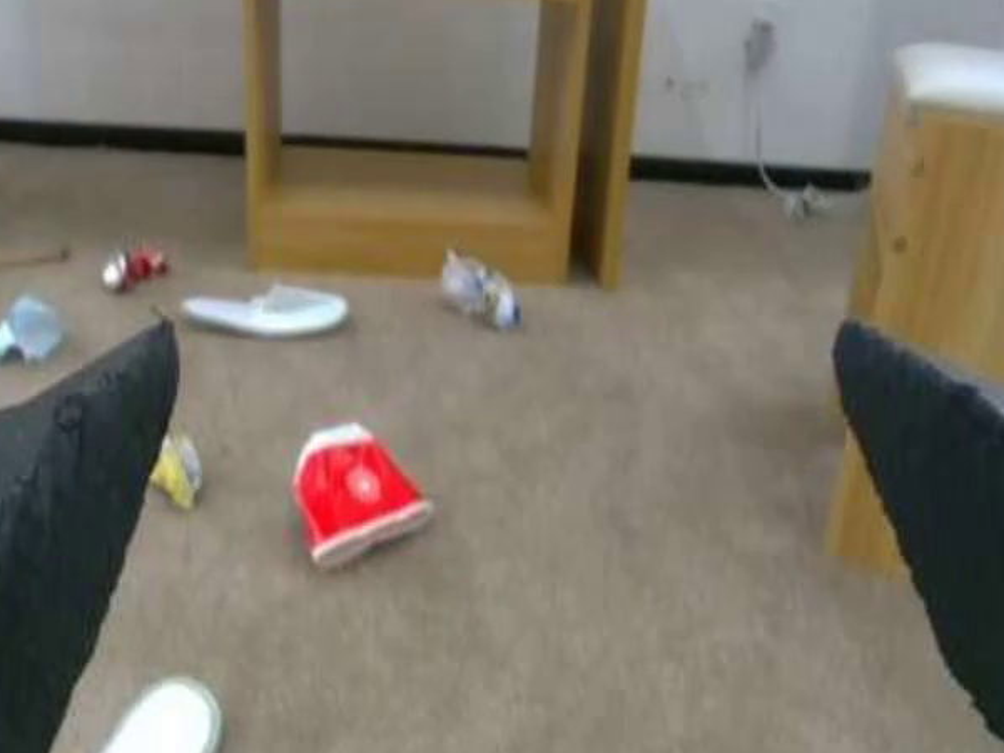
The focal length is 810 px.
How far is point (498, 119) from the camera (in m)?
2.036
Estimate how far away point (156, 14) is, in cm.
192.1
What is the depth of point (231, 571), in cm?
84.6
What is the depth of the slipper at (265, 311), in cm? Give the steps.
Actual size ≈ 25.7 cm
Opposite edges: (182, 311), (348, 311)
Size in the image = 348 - 182 = 166 px
Distance = focal length * actual size / size in the image = 810 * 25.7 / 166 = 125.4 cm
